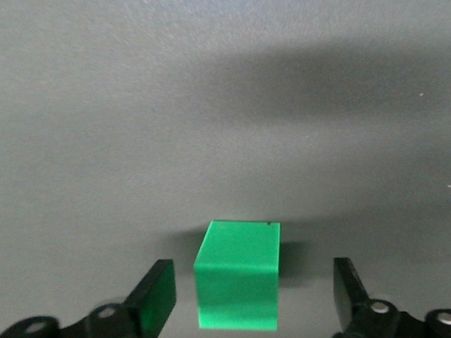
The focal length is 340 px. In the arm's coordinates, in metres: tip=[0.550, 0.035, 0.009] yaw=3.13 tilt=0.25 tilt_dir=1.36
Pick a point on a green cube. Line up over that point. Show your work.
Green cube: at (237, 259)
Going straight down, the gripper lands at: (255, 286)
Error right in the picture ≈ -0.004 m
Error up in the picture ≈ 0.028 m
Picture right, in the arm's axes = (cos(yaw), sin(yaw)) = (cos(3.13), sin(3.13)) = (-1.000, 0.012)
Picture up, in the arm's axes = (-sin(yaw), cos(yaw)) = (-0.012, -1.000)
Move = error right × picture right + error up × picture up = -0.004 × (-1.000, 0.012) + 0.028 × (-0.012, -1.000) = (0.004, -0.028) m
New position = tip + move = (0.550, 0.035) + (0.004, -0.028) = (0.554, 0.007) m
Distance to move = √(0.004² + (-0.028)²) = 0.028 m
Lined up to begin with (within 0.02 m)? 0.028 ≥ 0.02, so no
